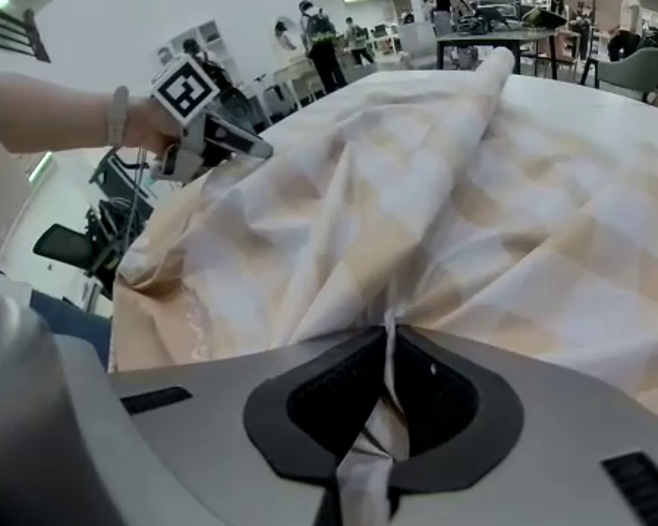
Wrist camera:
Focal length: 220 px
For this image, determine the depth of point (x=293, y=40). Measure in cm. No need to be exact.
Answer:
roughly 255 cm
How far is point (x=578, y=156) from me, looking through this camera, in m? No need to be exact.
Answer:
roughly 0.10 m
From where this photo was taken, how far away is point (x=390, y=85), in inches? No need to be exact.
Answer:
roughly 14 in
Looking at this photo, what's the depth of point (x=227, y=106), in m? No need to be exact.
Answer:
roughly 2.21 m
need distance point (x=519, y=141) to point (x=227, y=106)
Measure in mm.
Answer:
roughly 3022 mm
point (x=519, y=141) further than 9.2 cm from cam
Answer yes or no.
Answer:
yes
